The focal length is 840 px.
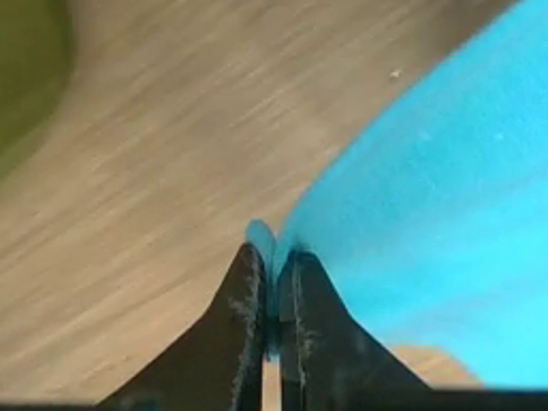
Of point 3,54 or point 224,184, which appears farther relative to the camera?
point 224,184

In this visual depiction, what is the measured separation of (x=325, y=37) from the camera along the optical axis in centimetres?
30.5

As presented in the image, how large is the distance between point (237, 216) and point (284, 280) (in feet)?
0.710

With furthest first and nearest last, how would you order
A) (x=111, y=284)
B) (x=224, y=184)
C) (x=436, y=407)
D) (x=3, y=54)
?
(x=111, y=284), (x=224, y=184), (x=3, y=54), (x=436, y=407)

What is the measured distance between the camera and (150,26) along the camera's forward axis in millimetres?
320

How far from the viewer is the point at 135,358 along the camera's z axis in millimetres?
387

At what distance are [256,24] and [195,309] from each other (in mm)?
130

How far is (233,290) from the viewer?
12.2cm

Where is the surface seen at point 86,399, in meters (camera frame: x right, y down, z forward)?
(-0.089, 0.092, 0.405)

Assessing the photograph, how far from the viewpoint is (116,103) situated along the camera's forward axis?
0.337 m

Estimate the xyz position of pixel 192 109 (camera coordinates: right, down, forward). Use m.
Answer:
(-0.032, -0.038, 0.330)

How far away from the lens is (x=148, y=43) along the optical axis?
32.3 cm

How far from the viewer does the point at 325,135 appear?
32.0 centimetres

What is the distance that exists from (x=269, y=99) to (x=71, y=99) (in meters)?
0.083

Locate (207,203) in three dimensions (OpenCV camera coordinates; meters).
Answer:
(-0.027, -0.001, 0.345)

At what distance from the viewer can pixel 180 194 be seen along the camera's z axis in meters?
0.347

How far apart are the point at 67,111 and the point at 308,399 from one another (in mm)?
281

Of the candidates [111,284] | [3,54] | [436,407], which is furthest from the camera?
[111,284]

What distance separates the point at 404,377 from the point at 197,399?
2.2cm

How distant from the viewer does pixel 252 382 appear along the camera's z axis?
0.287ft

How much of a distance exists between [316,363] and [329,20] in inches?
8.91

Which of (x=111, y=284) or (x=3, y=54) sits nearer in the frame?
(x=3, y=54)
